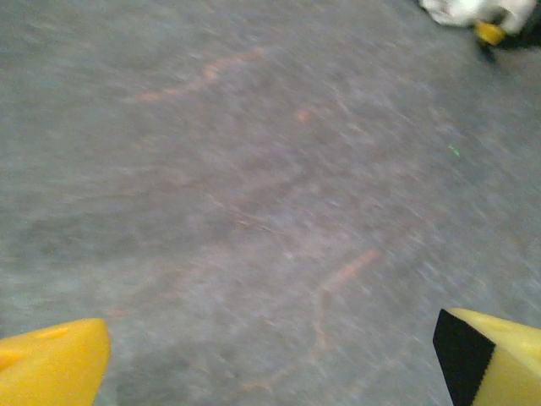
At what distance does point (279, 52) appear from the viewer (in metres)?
0.412

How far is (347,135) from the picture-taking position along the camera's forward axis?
1.249 feet

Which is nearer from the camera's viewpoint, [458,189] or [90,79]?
[90,79]

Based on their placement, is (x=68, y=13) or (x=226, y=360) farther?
(x=68, y=13)

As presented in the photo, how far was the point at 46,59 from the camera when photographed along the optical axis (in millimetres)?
322

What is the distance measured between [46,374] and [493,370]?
0.311ft

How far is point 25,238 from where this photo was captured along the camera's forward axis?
25.2 centimetres

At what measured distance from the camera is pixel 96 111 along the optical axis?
312 mm

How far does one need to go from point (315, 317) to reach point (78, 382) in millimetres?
228

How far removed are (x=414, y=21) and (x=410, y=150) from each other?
266 mm

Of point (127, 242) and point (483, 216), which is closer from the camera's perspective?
point (127, 242)

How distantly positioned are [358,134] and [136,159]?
24.5 cm

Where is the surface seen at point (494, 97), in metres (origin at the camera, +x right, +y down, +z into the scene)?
(0.339, -0.158, 0.491)

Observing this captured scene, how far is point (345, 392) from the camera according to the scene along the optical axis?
0.865ft

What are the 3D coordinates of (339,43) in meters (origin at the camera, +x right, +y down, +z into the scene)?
(0.099, -0.218, 0.449)

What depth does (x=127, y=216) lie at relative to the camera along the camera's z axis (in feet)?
0.913

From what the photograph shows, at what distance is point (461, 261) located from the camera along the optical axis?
13.66 inches
